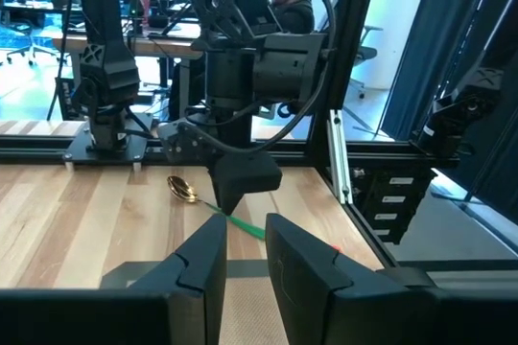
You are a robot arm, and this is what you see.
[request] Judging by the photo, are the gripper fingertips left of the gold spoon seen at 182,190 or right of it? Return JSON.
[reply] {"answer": "right"}
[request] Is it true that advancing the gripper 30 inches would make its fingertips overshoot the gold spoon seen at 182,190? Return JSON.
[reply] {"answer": true}
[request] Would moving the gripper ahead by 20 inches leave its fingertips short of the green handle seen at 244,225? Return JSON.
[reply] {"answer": false}
